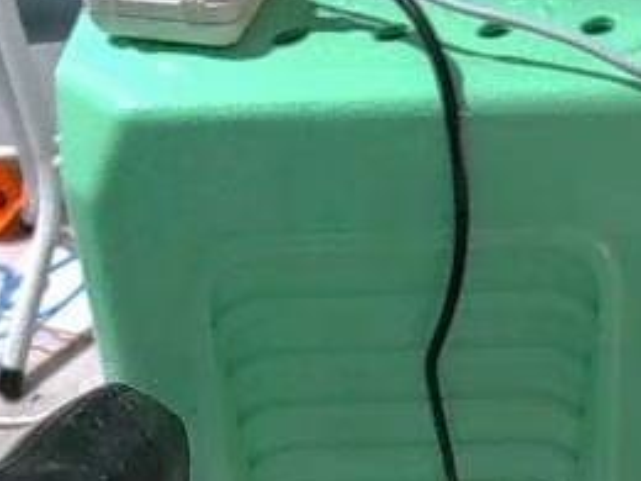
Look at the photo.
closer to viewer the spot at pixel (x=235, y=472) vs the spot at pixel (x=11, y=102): The spot at pixel (x=235, y=472).
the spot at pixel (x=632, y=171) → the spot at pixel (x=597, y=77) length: 38 millimetres.
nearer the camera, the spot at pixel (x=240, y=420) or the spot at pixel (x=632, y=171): The spot at pixel (x=632, y=171).
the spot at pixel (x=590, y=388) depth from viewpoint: 437 millimetres.
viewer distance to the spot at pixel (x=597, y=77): 371 millimetres.
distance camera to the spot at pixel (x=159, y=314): 426 millimetres.
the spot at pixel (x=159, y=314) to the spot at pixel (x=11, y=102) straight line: 672 millimetres.
